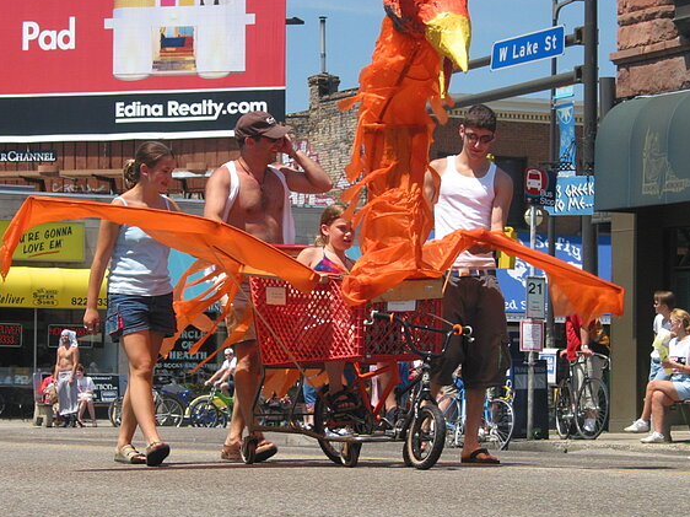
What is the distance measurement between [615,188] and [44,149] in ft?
85.2

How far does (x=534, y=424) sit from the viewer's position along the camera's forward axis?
15946mm

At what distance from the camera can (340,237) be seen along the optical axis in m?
10.1

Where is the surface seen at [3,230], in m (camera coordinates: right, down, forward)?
(-7.70, -0.64, 35.65)

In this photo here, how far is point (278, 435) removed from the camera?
1555cm

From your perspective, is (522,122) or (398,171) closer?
(398,171)

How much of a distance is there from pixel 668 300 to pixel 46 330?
874 inches

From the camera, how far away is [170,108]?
1695 inches

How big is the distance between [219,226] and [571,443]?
6.83 metres

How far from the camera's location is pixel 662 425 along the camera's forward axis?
15.2 metres

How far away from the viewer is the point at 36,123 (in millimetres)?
43103

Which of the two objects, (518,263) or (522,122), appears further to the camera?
(522,122)

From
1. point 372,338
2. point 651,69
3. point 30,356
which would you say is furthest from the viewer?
point 30,356

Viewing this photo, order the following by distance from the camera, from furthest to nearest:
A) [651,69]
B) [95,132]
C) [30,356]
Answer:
[95,132] → [30,356] → [651,69]

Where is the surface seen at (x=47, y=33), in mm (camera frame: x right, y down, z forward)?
(-8172, -6167, 43405)

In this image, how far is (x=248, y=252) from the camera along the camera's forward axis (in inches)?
362

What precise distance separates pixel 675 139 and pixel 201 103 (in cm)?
2524

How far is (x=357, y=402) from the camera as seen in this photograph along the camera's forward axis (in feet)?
31.5

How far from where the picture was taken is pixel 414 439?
371 inches

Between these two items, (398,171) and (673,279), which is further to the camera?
(673,279)

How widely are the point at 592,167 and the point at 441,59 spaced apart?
38.8 feet

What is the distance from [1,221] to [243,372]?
89.0ft

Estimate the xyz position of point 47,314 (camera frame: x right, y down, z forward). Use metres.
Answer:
(-6.77, 1.28, 36.00)
